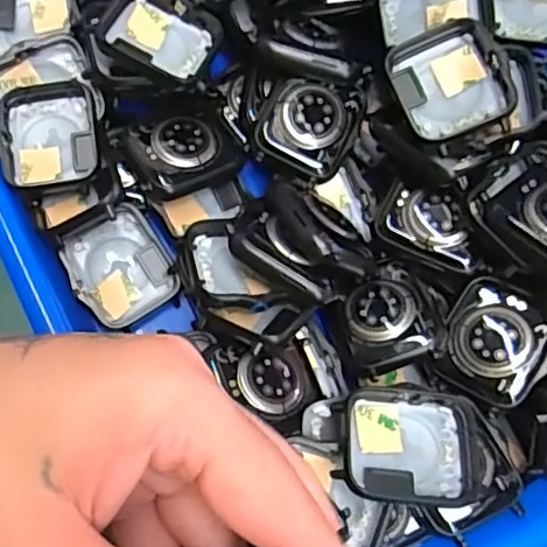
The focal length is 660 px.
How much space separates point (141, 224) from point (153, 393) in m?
0.134

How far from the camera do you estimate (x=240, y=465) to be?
14.1 cm

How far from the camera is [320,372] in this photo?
0.256 metres

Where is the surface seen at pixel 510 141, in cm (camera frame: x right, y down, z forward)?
(8.3, -4.6, 25.4)

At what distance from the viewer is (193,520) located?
17.4 centimetres

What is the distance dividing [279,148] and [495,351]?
4.23 inches

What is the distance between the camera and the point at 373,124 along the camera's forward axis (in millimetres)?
264

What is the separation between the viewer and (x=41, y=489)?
0.131 m

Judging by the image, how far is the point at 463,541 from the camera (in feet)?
0.743

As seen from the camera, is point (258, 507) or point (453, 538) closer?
point (258, 507)

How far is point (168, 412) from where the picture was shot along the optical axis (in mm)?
137

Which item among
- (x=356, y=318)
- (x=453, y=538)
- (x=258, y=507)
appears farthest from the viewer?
(x=356, y=318)

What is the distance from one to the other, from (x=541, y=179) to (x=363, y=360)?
0.282ft

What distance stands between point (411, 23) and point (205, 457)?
20.4 cm

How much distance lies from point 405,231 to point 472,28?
78 millimetres

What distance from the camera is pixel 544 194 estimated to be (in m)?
0.239

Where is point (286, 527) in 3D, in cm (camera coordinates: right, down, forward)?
(0.2, 5.6, 14.3)

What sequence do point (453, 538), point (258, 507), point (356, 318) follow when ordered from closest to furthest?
point (258, 507), point (453, 538), point (356, 318)

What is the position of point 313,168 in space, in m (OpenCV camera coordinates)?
(0.014, -0.039, 0.261)

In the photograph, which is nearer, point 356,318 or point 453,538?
point 453,538

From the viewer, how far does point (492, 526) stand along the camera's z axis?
0.229m

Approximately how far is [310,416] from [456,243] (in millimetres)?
84
